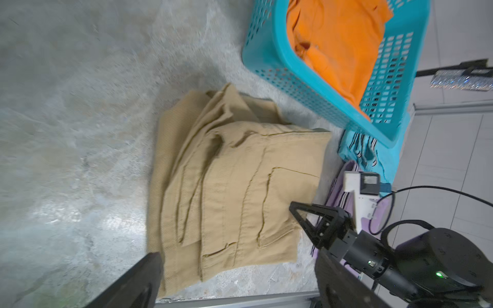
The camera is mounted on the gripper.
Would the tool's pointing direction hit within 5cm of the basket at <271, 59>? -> no
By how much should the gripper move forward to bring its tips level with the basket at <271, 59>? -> ~143mm
